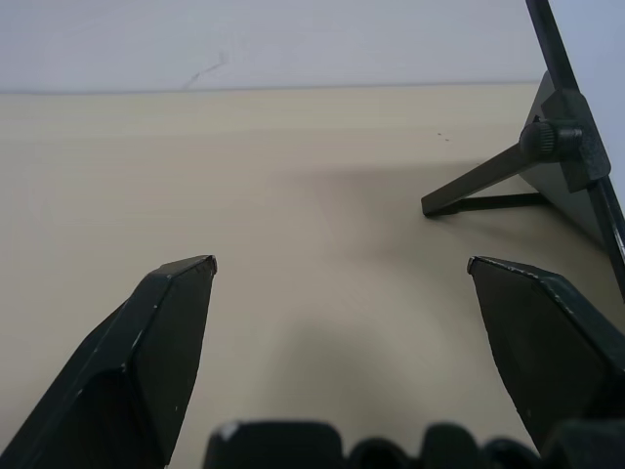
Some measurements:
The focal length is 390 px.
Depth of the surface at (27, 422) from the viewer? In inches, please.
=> 2.1 in.
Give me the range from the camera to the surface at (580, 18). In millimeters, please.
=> 133 mm.
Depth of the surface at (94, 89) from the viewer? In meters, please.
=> 0.387 m.
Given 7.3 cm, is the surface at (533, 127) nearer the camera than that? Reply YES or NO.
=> NO.
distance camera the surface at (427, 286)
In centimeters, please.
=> 18.3 cm.
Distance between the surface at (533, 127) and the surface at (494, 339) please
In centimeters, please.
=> 6.9 cm.
